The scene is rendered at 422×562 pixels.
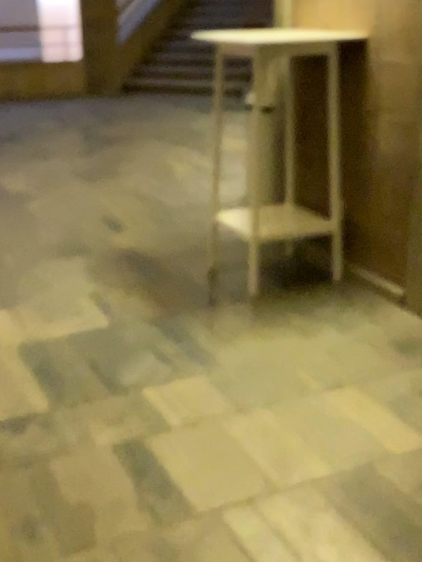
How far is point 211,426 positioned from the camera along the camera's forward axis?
2717mm

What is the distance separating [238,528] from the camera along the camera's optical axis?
7.28 ft

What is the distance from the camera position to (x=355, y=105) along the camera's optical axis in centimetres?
389

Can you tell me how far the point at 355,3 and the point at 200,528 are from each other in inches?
99.9

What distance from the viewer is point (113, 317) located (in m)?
3.57

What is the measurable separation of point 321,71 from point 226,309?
1318 mm

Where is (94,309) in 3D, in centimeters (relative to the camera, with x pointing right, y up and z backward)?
(-52, -12, -366)

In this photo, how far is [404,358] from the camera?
3182 millimetres

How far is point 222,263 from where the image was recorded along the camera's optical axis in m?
4.19

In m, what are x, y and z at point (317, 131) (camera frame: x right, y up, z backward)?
(0.54, 0.76, -4.14)

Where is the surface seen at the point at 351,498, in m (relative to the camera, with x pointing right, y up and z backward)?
(0.39, -0.60, -2.34)

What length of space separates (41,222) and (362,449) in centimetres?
289

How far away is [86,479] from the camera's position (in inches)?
96.0

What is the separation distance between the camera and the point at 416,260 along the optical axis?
11.7 ft

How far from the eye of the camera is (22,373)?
10.1 feet
